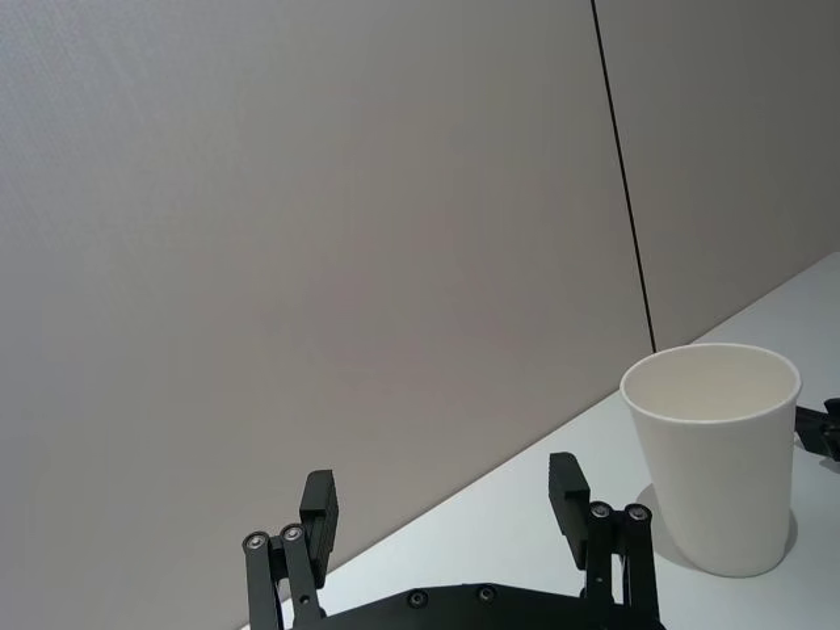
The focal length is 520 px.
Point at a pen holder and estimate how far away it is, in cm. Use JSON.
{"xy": [717, 453], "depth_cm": 24.2}
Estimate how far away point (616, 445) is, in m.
0.42
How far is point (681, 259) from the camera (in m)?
0.52
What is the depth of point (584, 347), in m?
0.47
